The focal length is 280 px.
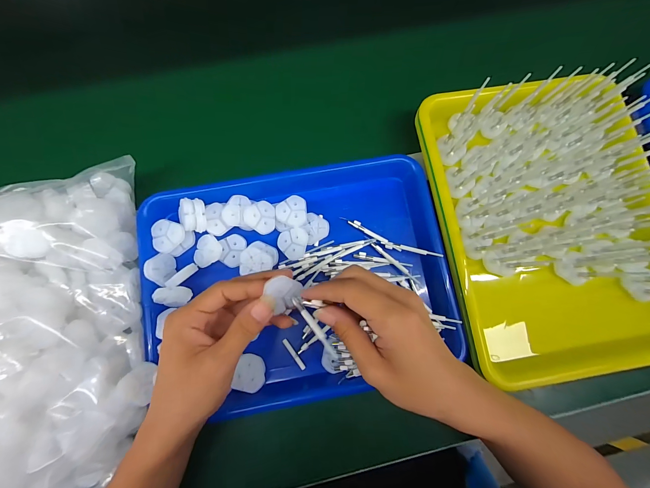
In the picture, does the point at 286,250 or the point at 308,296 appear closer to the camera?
the point at 308,296

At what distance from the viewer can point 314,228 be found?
324 millimetres

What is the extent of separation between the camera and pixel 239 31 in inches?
24.02

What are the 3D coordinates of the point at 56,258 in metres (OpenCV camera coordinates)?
(-0.271, 0.014, 0.279)

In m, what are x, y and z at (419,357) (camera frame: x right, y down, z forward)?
(0.062, 0.074, 0.181)

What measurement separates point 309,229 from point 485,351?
22.4 cm

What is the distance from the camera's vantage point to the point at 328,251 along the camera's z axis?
0.325 meters

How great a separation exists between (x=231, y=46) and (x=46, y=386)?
68.6 centimetres

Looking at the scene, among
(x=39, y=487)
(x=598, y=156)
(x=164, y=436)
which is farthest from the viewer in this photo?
(x=598, y=156)

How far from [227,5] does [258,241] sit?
564mm

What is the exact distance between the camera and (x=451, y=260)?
0.305 metres

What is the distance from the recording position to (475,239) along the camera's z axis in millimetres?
316

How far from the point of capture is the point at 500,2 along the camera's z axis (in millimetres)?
727

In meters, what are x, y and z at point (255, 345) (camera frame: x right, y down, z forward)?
(-0.076, 0.111, 0.304)

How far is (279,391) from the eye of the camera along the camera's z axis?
0.309 metres

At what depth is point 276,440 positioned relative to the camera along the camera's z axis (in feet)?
0.988

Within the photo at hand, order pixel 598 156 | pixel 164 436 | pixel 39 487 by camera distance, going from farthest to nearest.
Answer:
pixel 598 156 > pixel 39 487 > pixel 164 436

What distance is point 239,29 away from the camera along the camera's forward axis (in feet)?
1.995

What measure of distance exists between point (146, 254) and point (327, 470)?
0.983 feet

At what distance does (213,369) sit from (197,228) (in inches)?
6.55

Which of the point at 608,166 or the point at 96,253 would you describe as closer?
the point at 96,253

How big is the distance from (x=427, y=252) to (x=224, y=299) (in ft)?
0.712
